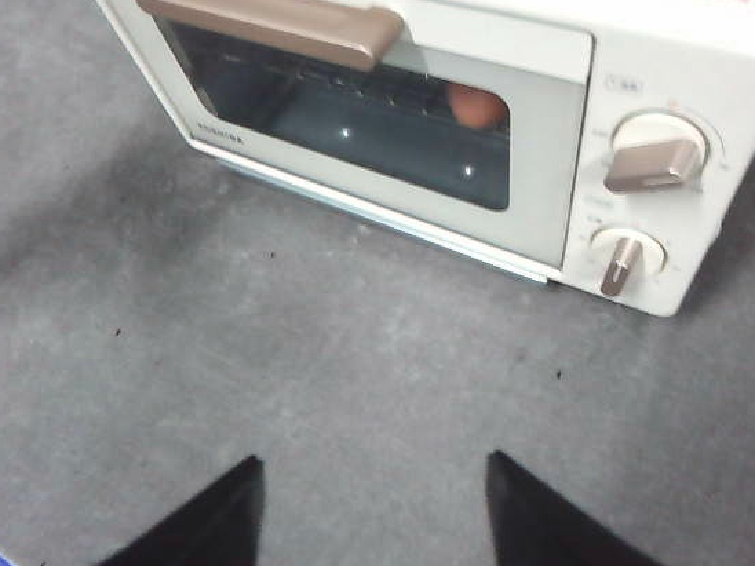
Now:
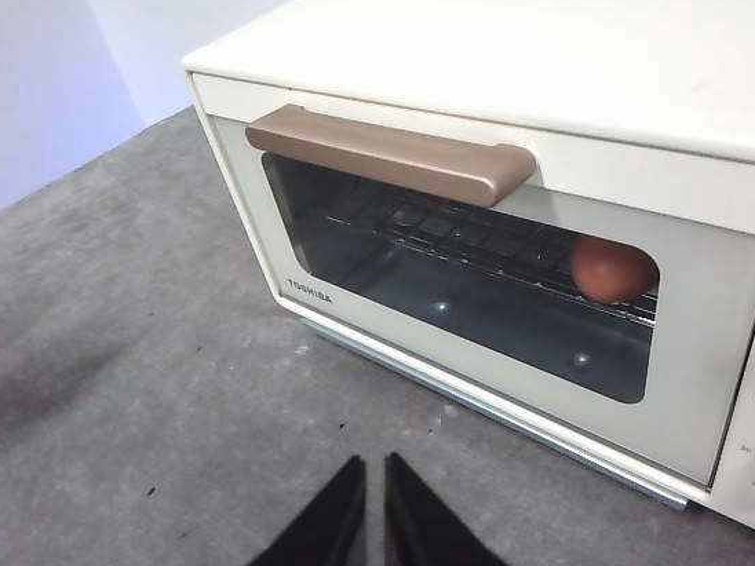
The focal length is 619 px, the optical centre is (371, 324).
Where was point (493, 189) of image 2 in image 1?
[370, 56]
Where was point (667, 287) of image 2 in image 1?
[515, 121]
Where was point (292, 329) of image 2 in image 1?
[209, 170]
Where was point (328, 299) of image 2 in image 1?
[240, 140]
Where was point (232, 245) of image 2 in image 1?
[128, 84]
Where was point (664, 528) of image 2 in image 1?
[533, 300]
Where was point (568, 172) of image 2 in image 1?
[431, 31]
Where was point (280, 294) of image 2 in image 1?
[192, 137]
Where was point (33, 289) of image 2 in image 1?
out of view
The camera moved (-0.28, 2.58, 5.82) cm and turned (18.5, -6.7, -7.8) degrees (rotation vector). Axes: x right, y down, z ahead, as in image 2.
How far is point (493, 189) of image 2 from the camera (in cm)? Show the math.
Same point in image 1: (370, 56)
Lens distortion: small
Without the rotation = (370, 56) rotated by (-18.5, 6.7, 7.8) degrees = (461, 276)
Shift in y = 276 − 189 = 87 px
Pixels from centre = 276 − 324 = -48 px
Depth = (focal length × move down − pixels from centre × move ahead) ÷ shift = (619 × 2.58 − (-48) × 5.82) ÷ 87 = (1597.02 − (-279.36)) ÷ 87 = 1876.38 ÷ 87 = 21.6 cm
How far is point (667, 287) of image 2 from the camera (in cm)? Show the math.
Same point in image 1: (515, 121)
Lens distortion: small
Without the rotation = (515, 121) rotated by (-18.5, 6.7, 7.8) degrees = (598, 350)
Shift in x = 598 − 667 = -69 px
Pixels from centre = 598 − 371 = 227 px
Depth = (focal length × move right − pixels from centre × move ahead) ÷ shift = (619 × (-0.28) − 227 × 5.82) ÷ (-69) = (-173.32 − 1321.14) ÷ (-69) = -1494.46 ÷ (-69) = 21.7 cm
